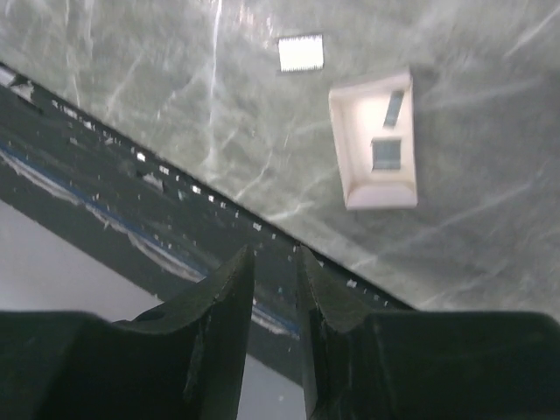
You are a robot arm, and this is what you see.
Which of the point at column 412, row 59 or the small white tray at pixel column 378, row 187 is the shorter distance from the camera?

the point at column 412, row 59

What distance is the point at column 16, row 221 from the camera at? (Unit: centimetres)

~28.7 centimetres

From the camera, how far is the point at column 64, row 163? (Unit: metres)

~0.229 metres

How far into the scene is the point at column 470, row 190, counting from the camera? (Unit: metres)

~0.145 metres

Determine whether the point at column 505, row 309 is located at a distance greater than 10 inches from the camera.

no

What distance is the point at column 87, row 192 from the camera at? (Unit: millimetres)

~234 millimetres

